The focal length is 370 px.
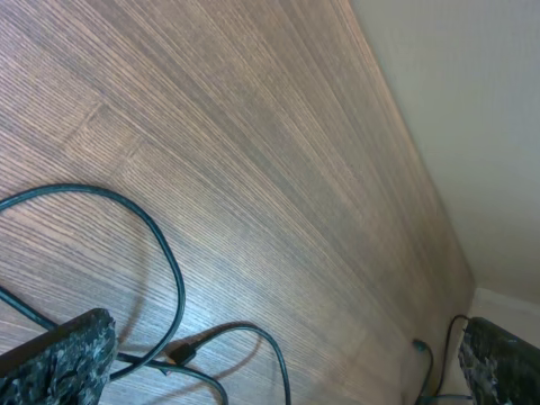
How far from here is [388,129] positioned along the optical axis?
0.515 meters

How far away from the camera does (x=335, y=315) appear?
19.07 inches

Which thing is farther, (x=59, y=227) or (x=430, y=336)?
(x=430, y=336)

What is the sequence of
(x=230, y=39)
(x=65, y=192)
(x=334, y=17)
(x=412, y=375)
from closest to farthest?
(x=65, y=192), (x=230, y=39), (x=334, y=17), (x=412, y=375)

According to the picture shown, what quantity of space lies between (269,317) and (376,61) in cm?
34.8

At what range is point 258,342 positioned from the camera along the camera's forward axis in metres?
0.390

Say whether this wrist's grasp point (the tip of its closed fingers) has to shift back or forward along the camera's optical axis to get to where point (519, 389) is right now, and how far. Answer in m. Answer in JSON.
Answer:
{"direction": "back", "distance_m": 0.025}

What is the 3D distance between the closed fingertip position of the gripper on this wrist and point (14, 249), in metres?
0.214

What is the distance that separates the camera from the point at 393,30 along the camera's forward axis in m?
0.425

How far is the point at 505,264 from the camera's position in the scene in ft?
2.479

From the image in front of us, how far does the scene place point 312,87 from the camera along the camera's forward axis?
1.295ft

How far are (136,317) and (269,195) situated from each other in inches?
6.46

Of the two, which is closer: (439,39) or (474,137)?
(439,39)

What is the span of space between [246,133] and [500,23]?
0.279 meters

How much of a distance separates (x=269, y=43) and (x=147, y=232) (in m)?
0.206

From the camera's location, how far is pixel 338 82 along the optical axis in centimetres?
42.3

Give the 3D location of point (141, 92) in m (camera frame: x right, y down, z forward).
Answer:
(-0.094, -0.080, 0.273)

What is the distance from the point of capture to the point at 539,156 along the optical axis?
1.537 feet

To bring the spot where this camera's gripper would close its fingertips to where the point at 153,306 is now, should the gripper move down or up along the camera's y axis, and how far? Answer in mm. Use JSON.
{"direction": "down", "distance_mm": 51}

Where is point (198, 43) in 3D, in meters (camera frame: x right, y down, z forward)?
(-0.057, -0.128, 0.298)

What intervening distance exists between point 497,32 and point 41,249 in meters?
0.451

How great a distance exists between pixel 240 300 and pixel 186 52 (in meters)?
0.232

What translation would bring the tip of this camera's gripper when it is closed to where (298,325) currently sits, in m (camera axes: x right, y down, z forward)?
(0.030, 0.113, 0.339)

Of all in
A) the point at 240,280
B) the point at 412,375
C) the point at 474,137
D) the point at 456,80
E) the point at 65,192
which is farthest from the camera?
the point at 412,375

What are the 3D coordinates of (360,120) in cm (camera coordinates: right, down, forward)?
(11.7, -10.5, 46.4)

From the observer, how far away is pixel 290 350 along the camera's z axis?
1.413ft
